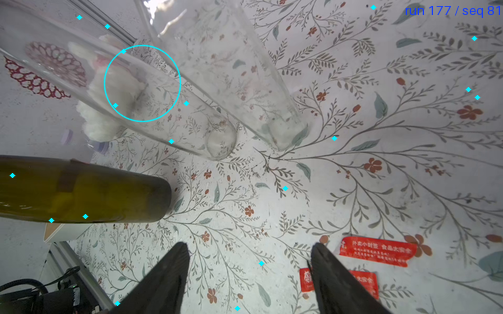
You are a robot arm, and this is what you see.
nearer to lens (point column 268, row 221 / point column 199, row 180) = point column 268, row 221
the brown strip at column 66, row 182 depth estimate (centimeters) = 21.4
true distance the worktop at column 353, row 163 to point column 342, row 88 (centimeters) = 9.7
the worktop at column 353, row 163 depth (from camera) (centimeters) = 20.6
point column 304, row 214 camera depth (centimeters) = 21.9
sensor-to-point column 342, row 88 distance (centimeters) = 23.6
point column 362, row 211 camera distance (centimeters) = 19.1
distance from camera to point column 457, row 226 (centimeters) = 15.4
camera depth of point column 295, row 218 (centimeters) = 22.3
